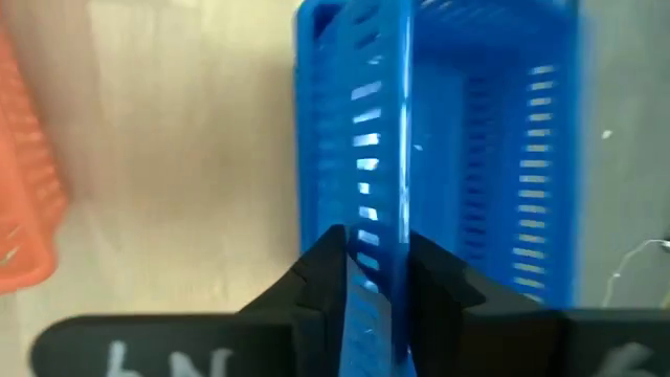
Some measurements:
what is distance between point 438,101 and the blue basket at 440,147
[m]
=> 0.027 metres.
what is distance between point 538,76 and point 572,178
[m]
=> 0.052 metres.
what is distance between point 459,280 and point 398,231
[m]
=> 0.017 metres.
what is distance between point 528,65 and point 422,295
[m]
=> 0.149 metres.
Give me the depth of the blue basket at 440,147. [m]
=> 0.202 metres.
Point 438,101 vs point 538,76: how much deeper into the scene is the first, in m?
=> 0.029 metres.
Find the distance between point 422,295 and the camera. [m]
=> 0.074 metres.
